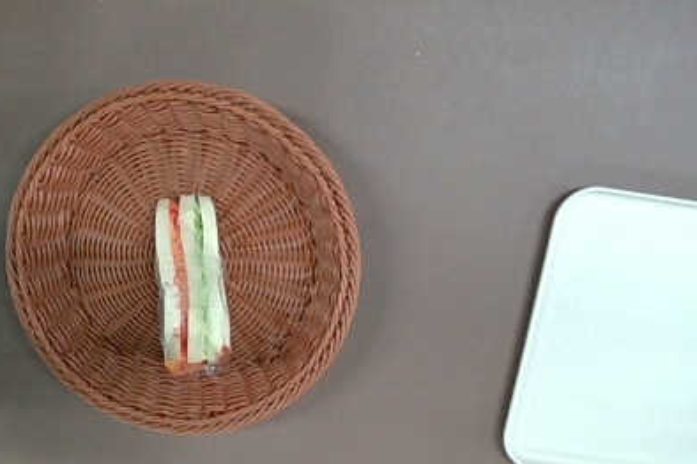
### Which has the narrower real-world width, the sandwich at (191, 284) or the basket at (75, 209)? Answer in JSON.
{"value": "sandwich"}

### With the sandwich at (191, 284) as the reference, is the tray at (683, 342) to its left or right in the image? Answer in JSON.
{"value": "right"}

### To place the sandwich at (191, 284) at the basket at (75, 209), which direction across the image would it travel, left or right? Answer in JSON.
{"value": "left"}

